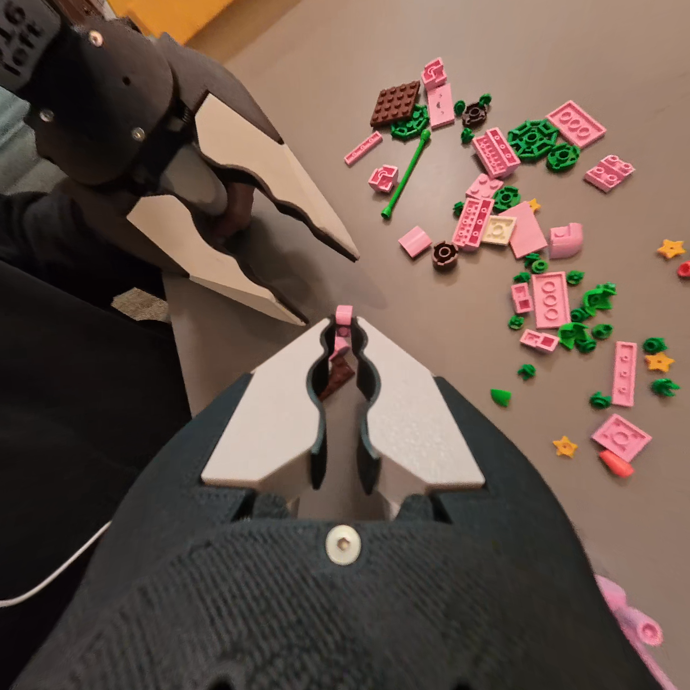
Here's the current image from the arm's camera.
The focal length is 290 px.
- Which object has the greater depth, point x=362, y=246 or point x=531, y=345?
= point x=362, y=246
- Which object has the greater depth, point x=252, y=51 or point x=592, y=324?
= point x=252, y=51
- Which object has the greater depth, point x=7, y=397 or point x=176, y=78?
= point x=7, y=397
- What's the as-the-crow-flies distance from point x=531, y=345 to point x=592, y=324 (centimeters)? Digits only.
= 3.3
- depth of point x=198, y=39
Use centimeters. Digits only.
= 34.0
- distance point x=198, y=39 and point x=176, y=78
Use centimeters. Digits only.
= 32.6
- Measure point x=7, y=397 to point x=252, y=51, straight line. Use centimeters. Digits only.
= 37.6
